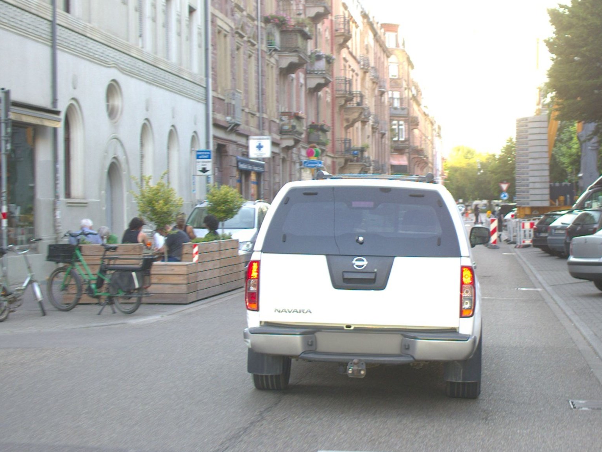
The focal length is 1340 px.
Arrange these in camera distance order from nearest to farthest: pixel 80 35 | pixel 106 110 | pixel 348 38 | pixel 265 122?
pixel 80 35
pixel 106 110
pixel 265 122
pixel 348 38

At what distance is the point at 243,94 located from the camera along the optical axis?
148ft

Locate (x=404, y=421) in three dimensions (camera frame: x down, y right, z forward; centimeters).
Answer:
(140, 75, 964)

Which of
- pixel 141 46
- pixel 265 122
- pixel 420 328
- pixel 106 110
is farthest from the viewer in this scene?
pixel 265 122

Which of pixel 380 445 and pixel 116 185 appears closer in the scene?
pixel 380 445

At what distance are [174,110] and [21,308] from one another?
61.7 feet

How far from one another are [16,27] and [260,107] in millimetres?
25573

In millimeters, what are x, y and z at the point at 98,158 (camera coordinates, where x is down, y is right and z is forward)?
(-1451, -4421, 29262)

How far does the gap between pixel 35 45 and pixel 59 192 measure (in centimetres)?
308

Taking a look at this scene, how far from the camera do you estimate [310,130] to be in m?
58.2

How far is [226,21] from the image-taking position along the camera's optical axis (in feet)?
140

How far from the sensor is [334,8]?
66.1 meters

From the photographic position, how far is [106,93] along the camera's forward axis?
29870mm

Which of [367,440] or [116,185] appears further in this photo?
[116,185]

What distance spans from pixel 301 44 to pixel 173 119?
21336 mm

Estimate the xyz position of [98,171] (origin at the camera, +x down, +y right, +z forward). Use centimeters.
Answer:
(-117, -443, 2926)

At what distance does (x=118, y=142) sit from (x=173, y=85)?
18.8 feet

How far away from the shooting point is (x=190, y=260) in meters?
20.5

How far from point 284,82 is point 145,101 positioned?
71.9 ft

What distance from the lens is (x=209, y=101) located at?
40.8 meters

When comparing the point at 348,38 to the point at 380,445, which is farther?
the point at 348,38

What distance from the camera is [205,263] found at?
20969mm

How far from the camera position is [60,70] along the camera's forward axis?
26703mm
